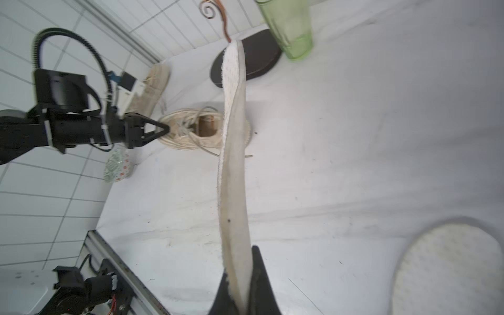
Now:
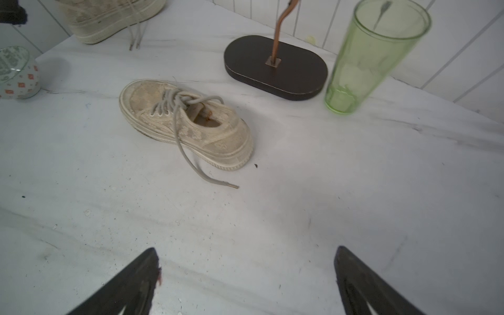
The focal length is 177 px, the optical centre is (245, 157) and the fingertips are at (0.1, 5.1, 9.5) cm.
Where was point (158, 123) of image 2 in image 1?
[186, 141]
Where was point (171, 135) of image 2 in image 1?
[196, 146]
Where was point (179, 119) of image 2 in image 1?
[193, 137]
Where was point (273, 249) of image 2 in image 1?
[286, 177]
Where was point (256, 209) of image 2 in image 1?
[267, 160]
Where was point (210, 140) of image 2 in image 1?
[217, 141]
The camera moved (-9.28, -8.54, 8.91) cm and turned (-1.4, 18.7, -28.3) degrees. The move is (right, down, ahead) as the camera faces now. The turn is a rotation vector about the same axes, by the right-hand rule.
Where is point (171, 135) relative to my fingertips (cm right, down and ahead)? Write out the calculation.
In image 1: (196, 146)
Lens distortion: small
Without the rotation = (196, 146) rotated by (1.4, -18.7, 28.3) degrees = (142, 99)
Parallax in y = 99 - 135 = -36 px
Pixels from centre = 99 - 157 = -58 px
Depth = (focal length * move down - pixels from centre * move ahead) / parallax = (177 * (-8.54) - (-58) * 8.91) / (-36) = (-1511.58 - (-516.78)) / (-36) = -994.8 / (-36) = 27.6 cm
Right of the camera ~ -11.6 cm
Down from the camera ~ -3.2 cm
Offset = (right, down, depth) - fingertips = (-11.6, -3.2, 27.6) - (0.1, 5.1, 9.5) = (-11.7, -8.3, 18.1) cm
Between the fingers? no
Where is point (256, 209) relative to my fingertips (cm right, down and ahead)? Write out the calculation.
In image 1: (267, 160)
Lens distortion: small
Without the rotation = (267, 160) rotated by (1.4, -18.7, 28.3) degrees = (208, 152)
Parallax in y = 152 - 209 = -57 px
Pixels from centre = 152 - 157 = -5 px
Depth = (focal length * move down - pixels from centre * move ahead) / parallax = (177 * (-8.54) - (-5) * 8.91) / (-57) = (-1511.58 - (-44.55)) / (-57) = -1467.03 / (-57) = 25.7 cm
Right of the camera ~ 1.5 cm
Down from the camera ~ 7.1 cm
Offset = (right, down, depth) - fingertips = (1.5, 7.1, 25.7) - (0.1, 5.1, 9.5) = (1.4, 2.0, 16.2) cm
Between the fingers? no
